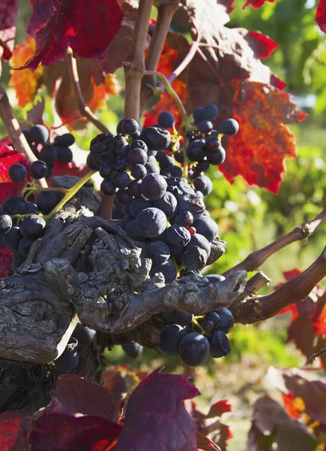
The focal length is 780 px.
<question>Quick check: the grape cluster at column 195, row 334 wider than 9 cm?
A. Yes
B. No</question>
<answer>B</answer>
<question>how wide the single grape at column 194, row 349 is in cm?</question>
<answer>1.5 cm.</answer>
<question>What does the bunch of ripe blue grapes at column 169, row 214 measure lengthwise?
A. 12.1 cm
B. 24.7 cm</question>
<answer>A</answer>
